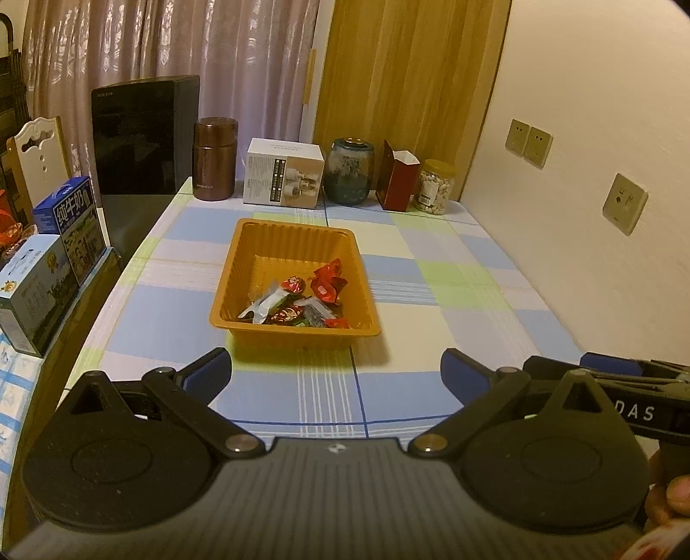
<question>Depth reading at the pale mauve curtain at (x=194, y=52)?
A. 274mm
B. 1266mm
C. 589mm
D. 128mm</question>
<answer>B. 1266mm</answer>
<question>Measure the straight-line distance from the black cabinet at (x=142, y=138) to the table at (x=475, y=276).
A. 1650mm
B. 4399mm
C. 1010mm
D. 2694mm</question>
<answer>C. 1010mm</answer>
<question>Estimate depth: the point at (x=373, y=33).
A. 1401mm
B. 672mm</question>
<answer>B. 672mm</answer>
